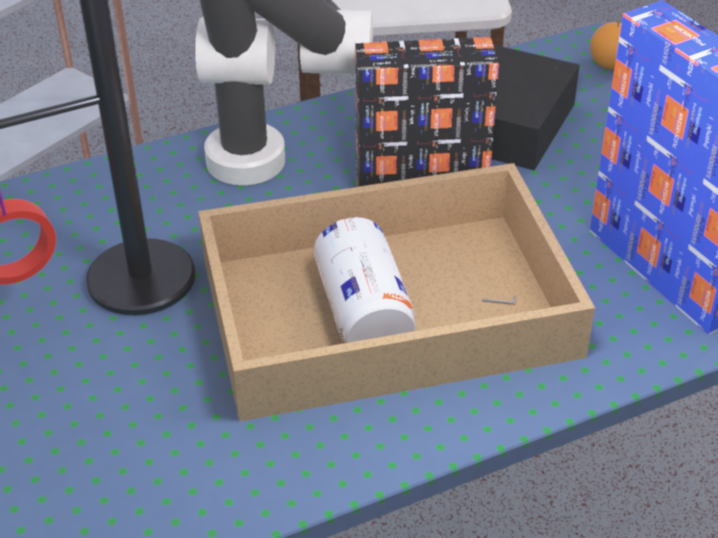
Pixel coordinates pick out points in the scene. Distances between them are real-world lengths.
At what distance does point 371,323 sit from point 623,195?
1.130 feet

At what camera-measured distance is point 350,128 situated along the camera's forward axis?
163.6 cm

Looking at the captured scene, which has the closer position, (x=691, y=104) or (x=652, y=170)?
(x=691, y=104)

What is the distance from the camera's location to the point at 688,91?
48.12 inches

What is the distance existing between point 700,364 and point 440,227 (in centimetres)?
35.4

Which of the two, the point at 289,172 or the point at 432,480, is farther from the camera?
the point at 289,172

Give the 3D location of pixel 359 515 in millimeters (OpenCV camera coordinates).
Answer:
(0, 239, 1170)

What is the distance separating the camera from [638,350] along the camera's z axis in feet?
4.321

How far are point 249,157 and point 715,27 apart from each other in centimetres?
213.4

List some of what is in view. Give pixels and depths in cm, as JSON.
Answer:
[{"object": "jar", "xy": [363, 282], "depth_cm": 127.6}]

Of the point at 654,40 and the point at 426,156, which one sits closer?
the point at 654,40

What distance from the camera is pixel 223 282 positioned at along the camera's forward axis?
1.292 metres

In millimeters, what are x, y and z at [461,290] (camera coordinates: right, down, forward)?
(118, 24, 1387)

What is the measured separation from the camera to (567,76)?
1607 mm

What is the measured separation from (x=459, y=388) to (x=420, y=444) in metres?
0.088

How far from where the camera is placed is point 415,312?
4.462 feet

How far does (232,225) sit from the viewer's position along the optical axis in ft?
4.577

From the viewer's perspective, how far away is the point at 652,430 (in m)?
2.208
